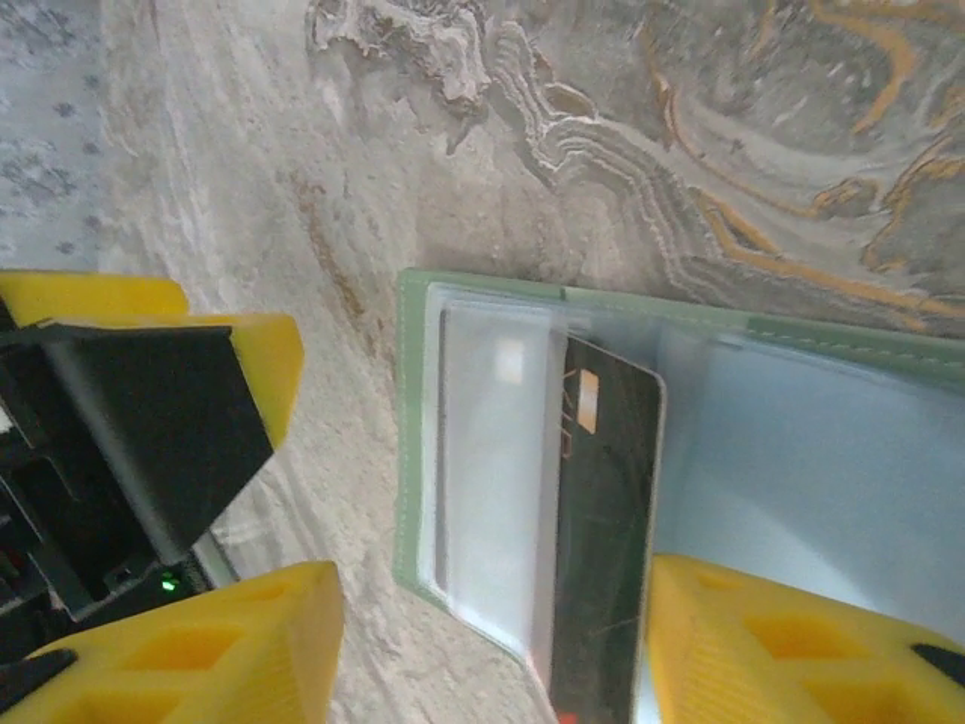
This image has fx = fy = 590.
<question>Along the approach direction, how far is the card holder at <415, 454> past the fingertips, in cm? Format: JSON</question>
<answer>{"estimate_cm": 9.3}</answer>
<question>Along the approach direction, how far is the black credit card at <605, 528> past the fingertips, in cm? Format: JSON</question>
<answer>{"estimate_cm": 2.7}</answer>
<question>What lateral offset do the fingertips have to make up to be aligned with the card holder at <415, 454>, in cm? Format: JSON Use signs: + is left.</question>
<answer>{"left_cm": 2.3}</answer>
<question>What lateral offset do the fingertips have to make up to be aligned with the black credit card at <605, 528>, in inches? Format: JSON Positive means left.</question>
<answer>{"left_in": -1.0}</answer>
